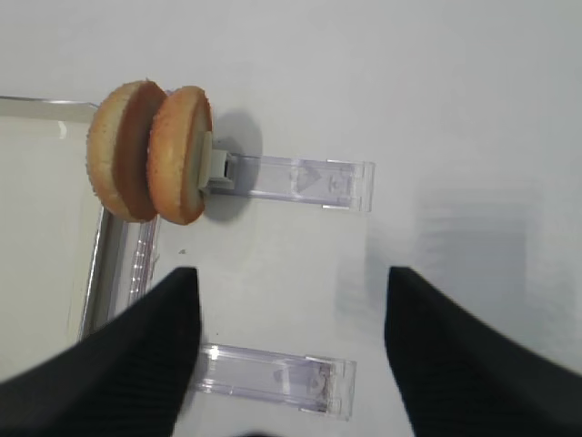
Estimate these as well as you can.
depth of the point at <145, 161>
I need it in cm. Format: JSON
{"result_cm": 28.5}
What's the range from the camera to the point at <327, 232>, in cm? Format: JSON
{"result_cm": 33.9}
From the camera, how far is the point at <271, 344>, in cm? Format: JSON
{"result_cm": 33.5}
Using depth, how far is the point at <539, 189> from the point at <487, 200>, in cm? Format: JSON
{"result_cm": 3.7}
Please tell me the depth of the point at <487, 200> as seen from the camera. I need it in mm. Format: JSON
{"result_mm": 328}
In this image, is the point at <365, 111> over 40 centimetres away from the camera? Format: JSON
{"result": false}
